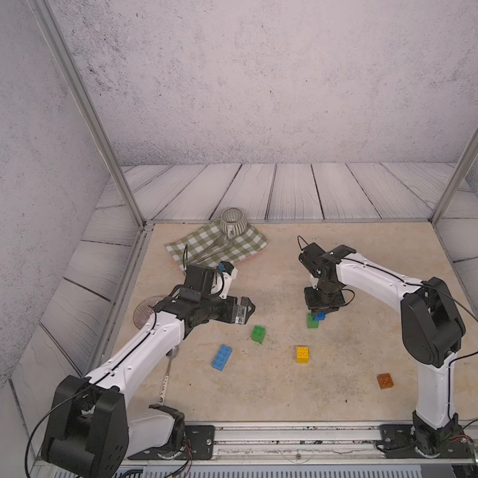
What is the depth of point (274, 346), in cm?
90.9
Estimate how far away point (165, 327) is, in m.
0.55
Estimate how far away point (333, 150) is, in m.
1.04
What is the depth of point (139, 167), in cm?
108.2
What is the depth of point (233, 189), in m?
1.16
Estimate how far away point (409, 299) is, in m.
0.53
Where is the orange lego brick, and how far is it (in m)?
(384, 380), 0.827 m
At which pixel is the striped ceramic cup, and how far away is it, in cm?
(233, 223), 113.1 cm
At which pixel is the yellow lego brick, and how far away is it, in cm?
(302, 353), 85.5 cm
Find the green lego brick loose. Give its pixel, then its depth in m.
(258, 332), 0.900 m
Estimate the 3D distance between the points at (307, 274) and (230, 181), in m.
0.44
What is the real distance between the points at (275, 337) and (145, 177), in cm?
72.2
